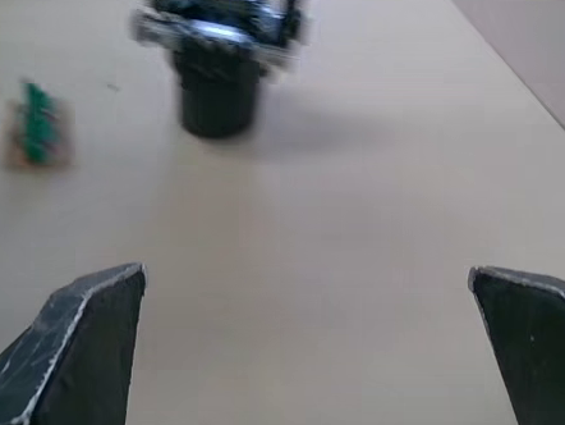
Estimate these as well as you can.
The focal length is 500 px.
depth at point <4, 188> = 9.0 in
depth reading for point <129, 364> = 3.5 in
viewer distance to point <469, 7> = 15.0 in
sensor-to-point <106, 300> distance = 3.1 in
